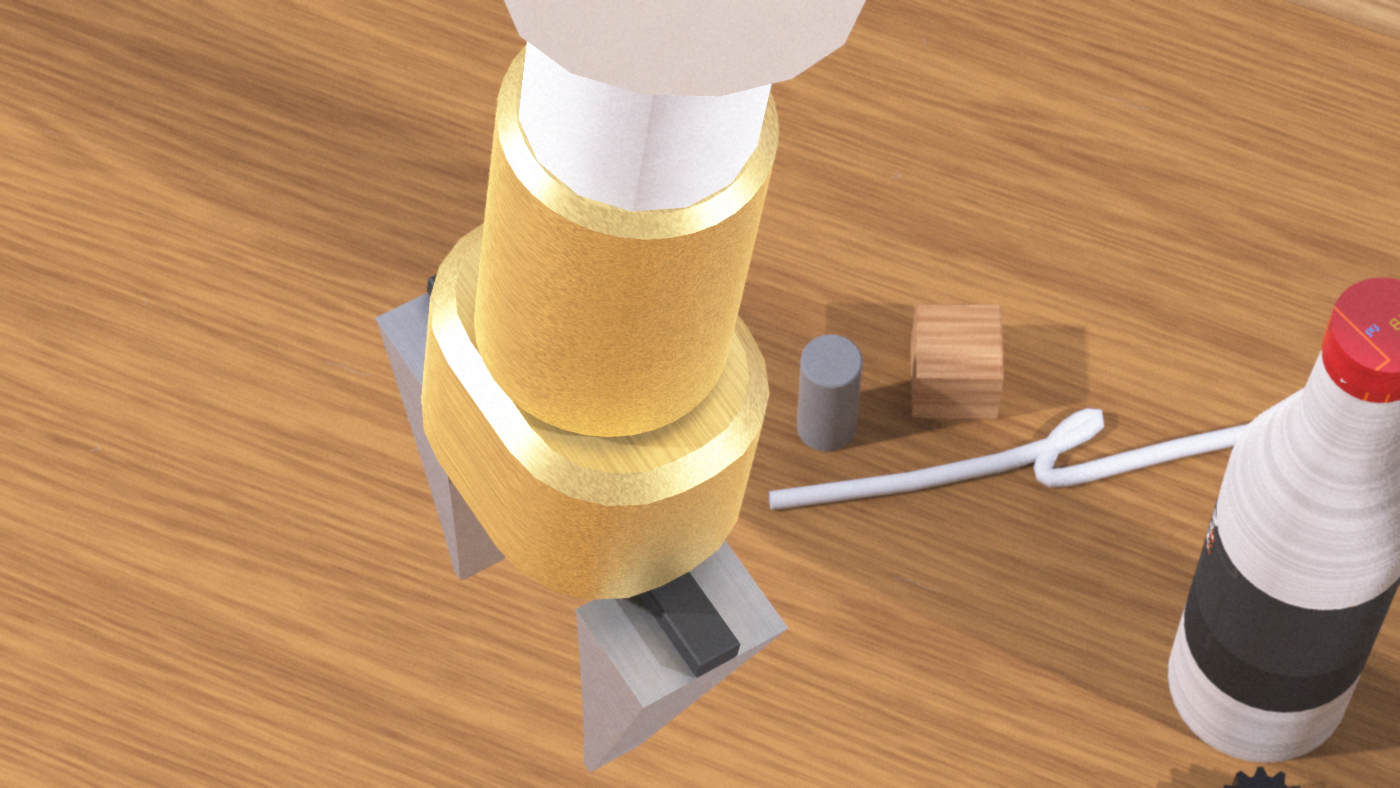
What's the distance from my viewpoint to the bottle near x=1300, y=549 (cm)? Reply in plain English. About 97.6 cm.
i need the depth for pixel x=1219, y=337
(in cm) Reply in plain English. The camera is 117.8 cm from pixel x=1219, y=337.
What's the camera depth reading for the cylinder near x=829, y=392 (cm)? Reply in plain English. 111.8 cm.
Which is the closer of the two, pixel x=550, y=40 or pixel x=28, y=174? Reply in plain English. Should be pixel x=550, y=40.
